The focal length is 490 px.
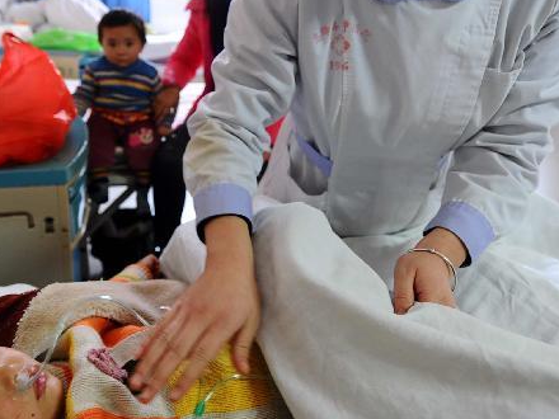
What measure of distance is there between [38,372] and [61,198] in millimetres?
602

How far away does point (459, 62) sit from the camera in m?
0.85

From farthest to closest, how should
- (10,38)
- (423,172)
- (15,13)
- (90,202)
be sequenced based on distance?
(15,13) → (90,202) → (10,38) → (423,172)

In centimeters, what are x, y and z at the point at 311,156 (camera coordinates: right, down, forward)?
(6, -11, 100)

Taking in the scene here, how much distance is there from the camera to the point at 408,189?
0.97 m

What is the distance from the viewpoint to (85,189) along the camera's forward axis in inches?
68.0

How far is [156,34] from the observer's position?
3.61 meters

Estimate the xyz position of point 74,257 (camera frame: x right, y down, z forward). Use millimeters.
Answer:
(-600, 133, 1393)

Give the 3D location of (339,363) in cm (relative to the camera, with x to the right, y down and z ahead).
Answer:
(7, 19, 67)

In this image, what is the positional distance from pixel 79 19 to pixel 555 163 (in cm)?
299

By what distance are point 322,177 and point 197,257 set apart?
0.30m

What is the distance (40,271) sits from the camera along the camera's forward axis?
1.32 meters

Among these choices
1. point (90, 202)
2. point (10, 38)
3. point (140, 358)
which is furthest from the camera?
point (90, 202)

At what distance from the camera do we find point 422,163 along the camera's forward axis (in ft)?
3.10

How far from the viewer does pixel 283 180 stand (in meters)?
1.08

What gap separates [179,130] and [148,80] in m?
0.24

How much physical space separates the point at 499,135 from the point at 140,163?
141 centimetres

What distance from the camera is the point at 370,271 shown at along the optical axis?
78 centimetres

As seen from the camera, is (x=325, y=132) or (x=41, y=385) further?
(x=325, y=132)

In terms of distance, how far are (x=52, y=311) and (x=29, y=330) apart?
5 centimetres

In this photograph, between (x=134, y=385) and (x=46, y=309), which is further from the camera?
(x=46, y=309)

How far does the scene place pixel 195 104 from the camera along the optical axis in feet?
6.96

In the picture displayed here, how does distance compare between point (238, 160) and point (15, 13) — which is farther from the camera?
point (15, 13)
